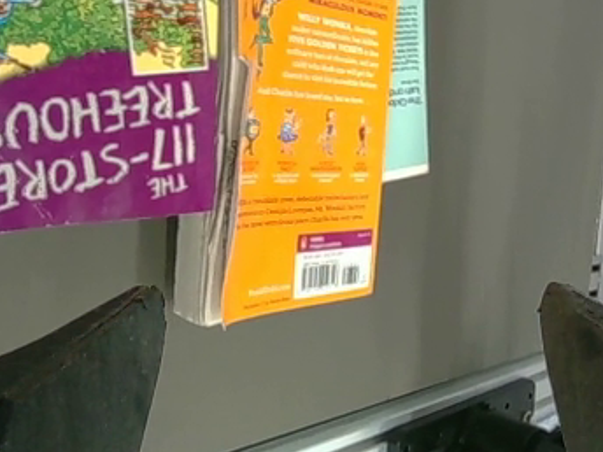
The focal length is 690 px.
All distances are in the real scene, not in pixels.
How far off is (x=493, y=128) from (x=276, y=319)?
25.5 cm

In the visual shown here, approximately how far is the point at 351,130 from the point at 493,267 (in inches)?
9.87

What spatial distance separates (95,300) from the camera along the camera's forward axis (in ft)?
1.124

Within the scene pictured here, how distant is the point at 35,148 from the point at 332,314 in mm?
244

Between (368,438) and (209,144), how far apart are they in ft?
0.916

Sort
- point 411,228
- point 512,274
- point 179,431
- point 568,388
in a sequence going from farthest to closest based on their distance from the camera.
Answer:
1. point 512,274
2. point 411,228
3. point 179,431
4. point 568,388

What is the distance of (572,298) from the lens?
128mm

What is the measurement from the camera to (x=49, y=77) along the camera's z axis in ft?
0.853

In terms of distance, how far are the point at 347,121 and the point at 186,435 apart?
19.8 cm

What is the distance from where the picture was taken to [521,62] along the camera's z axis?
1.857ft

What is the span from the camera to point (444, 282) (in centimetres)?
53.4

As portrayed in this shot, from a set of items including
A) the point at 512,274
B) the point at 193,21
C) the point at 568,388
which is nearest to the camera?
the point at 568,388

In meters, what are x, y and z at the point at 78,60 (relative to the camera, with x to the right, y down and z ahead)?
(-0.086, -0.064, 0.267)

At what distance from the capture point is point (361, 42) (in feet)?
1.254

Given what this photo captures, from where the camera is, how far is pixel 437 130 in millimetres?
502

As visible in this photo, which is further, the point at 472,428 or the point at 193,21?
the point at 472,428

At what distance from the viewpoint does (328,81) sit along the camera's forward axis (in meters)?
0.370

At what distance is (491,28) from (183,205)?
1.099 ft

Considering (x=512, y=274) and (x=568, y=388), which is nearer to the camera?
(x=568, y=388)

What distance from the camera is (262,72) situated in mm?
340

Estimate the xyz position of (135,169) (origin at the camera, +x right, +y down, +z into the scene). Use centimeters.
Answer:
(-6.9, -2.4, 29.2)

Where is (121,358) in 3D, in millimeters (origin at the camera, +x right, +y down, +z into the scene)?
(-32, 24, 125)
